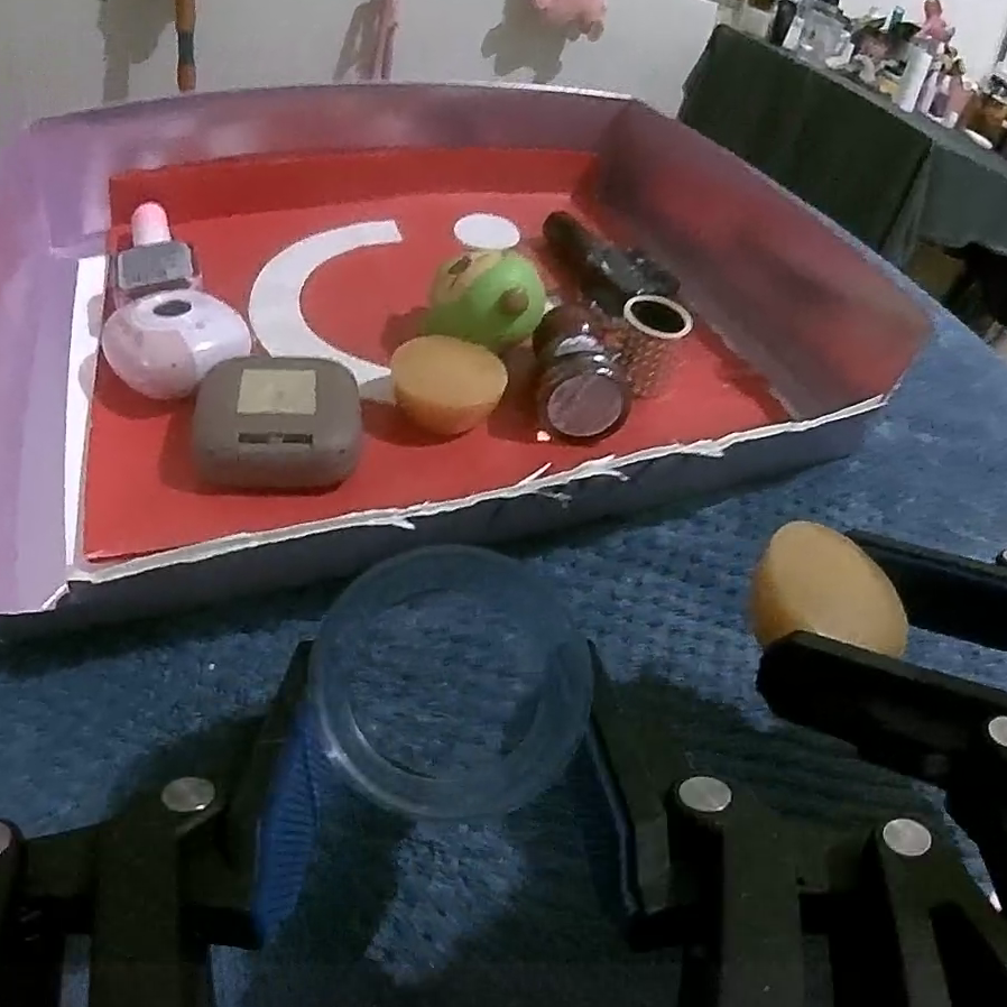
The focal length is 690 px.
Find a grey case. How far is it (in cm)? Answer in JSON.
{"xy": [275, 427], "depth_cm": 18.1}
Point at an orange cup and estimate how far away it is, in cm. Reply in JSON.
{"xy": [449, 382], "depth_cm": 21.2}
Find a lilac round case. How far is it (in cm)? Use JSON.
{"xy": [168, 338], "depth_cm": 20.1}
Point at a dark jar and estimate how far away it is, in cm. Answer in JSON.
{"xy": [583, 382], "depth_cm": 20.9}
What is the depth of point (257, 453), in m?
0.179
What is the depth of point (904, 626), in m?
0.115
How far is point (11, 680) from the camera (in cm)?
14.4
